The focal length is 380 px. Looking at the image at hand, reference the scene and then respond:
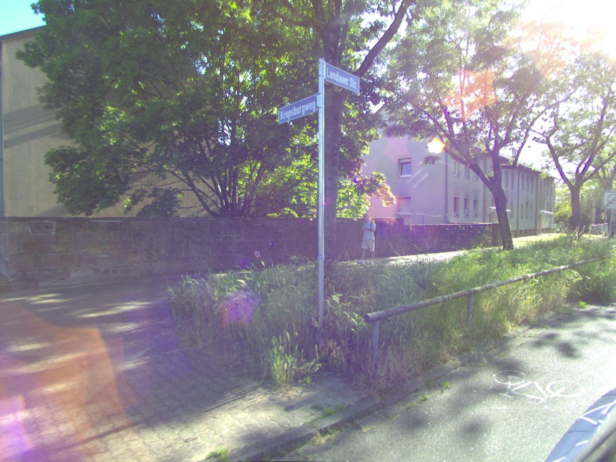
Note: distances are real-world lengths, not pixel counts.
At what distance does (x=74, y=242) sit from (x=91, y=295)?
153 cm

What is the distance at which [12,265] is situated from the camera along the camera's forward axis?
7023 millimetres

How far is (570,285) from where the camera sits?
341 inches

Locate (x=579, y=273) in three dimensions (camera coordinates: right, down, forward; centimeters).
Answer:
(607, 90, 897)

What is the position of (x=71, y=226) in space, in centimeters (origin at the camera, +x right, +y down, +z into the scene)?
(-493, -8, 769)

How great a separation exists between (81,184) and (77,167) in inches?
19.7

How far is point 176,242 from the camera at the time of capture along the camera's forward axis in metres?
9.33

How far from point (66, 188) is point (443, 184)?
74.7ft

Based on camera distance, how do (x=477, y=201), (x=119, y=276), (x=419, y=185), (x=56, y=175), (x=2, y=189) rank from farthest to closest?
(x=477, y=201)
(x=419, y=185)
(x=2, y=189)
(x=56, y=175)
(x=119, y=276)

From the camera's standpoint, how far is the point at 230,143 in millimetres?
9658

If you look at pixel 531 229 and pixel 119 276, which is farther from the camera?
pixel 531 229

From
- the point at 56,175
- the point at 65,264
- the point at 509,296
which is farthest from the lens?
the point at 56,175

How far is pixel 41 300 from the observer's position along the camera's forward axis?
6.47 meters

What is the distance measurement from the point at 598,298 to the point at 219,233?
29.0ft

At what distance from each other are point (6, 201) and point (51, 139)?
107 inches

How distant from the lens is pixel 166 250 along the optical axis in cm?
917

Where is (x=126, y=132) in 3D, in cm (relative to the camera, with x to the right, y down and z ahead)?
(-406, -212, 829)

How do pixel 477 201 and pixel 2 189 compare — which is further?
pixel 477 201

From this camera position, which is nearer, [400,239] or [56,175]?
[56,175]

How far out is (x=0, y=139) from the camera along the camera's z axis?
12955 millimetres

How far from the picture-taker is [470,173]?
29813 mm

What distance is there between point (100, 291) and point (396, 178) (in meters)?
24.4

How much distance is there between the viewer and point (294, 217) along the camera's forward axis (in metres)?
12.1
